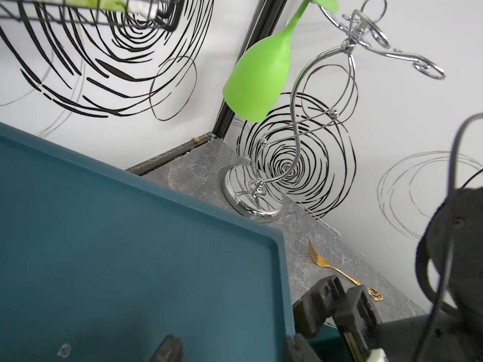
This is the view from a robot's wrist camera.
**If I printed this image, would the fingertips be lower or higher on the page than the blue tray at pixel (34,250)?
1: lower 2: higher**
1

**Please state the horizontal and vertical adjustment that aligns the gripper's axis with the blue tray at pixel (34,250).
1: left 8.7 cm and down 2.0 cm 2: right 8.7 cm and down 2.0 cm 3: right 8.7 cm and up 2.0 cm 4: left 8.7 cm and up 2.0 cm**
4

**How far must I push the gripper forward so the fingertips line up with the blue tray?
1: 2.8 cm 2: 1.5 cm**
1

